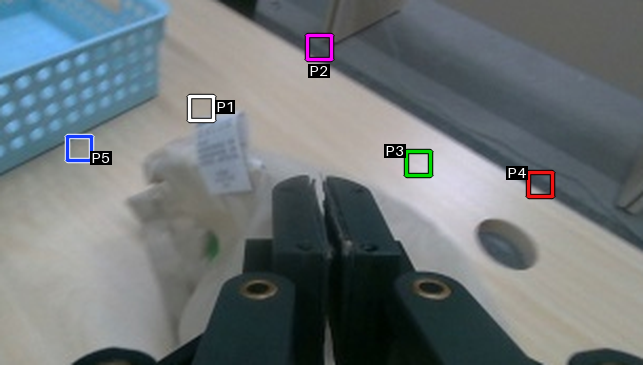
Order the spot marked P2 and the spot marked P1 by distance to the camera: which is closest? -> spot marked P1
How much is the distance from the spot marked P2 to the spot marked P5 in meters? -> 1.62
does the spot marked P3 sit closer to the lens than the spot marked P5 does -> no
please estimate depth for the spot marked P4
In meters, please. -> 1.58
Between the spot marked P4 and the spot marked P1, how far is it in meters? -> 1.43
